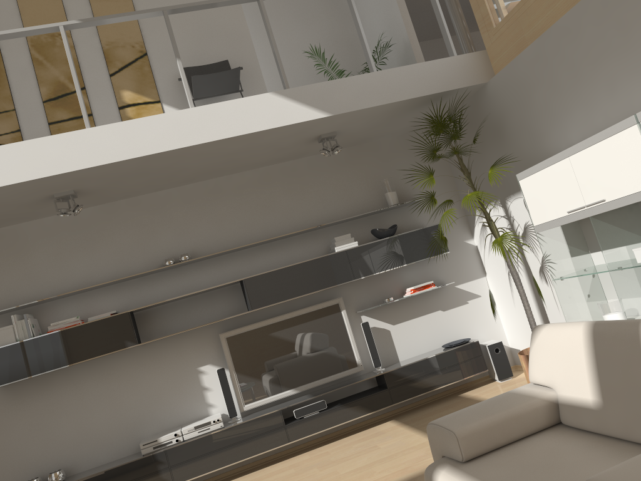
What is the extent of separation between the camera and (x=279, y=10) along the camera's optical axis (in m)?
7.09

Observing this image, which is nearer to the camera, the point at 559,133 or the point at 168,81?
the point at 559,133

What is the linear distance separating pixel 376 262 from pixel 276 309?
1.05 meters

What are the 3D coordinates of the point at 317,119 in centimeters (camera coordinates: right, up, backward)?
(-2, 100, -459)

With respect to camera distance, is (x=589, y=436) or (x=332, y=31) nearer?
(x=589, y=436)

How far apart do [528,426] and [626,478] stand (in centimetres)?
97

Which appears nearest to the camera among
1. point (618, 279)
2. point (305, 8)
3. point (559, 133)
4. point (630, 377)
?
point (630, 377)

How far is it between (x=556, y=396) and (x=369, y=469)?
6.31 feet

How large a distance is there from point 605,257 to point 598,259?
0.67 m

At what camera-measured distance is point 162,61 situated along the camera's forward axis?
5.51 metres

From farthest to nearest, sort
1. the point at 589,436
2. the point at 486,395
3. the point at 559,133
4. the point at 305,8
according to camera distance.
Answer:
the point at 305,8 → the point at 486,395 → the point at 559,133 → the point at 589,436

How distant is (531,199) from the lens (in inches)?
165

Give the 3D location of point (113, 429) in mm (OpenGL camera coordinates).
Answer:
(-1809, -1656, -4854)

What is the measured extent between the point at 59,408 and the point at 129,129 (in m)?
2.49

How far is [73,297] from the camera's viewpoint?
496 cm

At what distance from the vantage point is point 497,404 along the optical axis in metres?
2.57

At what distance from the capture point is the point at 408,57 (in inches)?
249

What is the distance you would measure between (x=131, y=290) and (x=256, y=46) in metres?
3.55

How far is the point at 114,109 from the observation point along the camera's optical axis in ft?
17.5

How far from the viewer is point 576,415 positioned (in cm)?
235

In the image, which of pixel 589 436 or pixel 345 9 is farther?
pixel 345 9

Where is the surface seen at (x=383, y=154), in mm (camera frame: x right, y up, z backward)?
(663, 908, -5854)

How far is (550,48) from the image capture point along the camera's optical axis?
164 inches
